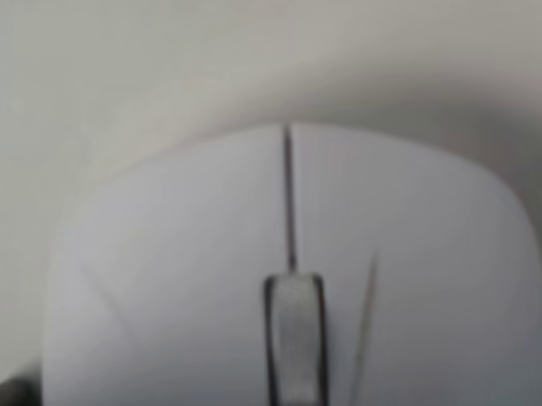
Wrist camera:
Prompt: Is the surface at [468, 113] at less than 7.5 centimeters from the camera? Write 1 for yes and 0 for no.
Response: 0

Prompt: Estimate the distance from the camera to the surface at [513, 201]. In centimetres, please. Tell me briefly.
Response: Its depth is about 9 centimeters.

Prompt: Range to the grey scroll wheel at pixel [297, 346]? In centimetres, please. Use a full sentence.
Response: The camera is 9 centimeters from the grey scroll wheel at pixel [297, 346].

